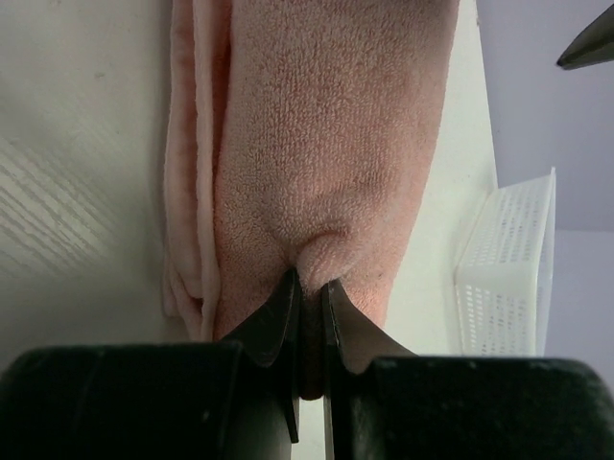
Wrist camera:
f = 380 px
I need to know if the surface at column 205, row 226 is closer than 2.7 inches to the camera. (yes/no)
No
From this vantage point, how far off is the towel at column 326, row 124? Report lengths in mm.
124 millimetres
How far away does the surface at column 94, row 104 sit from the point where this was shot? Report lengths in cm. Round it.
13 centimetres
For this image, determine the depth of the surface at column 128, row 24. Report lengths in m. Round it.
0.14 metres
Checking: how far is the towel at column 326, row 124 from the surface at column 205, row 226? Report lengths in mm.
56 millimetres
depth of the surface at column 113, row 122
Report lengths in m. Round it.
0.14 metres
